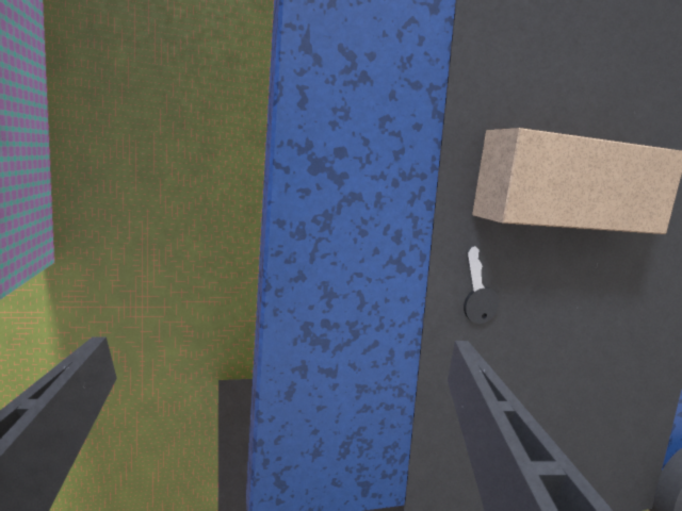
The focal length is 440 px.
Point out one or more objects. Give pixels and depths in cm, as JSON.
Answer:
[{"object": "key", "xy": [478, 293], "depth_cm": 28.1}, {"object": "box", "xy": [575, 182], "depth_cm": 24.7}]

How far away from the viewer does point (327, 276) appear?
25.7 centimetres

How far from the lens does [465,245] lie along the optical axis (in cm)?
27.4

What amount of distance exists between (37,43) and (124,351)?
1.949 ft

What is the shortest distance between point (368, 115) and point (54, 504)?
114.8 cm

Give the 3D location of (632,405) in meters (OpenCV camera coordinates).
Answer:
(0.229, 0.118, 0.346)

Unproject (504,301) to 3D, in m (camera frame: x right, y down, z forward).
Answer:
(0.108, 0.031, 0.292)

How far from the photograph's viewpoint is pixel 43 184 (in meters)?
0.786

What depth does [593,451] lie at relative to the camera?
1.138ft

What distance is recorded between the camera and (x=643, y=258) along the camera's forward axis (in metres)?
0.314

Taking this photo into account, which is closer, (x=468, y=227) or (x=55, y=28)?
(x=468, y=227)

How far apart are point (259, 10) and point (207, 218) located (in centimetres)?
41.9

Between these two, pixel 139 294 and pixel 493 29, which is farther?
pixel 139 294

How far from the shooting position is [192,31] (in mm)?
825

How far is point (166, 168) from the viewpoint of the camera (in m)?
0.868

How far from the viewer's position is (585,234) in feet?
0.973

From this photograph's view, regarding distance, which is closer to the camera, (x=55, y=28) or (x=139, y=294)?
(x=55, y=28)

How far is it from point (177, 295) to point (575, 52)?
0.850 m
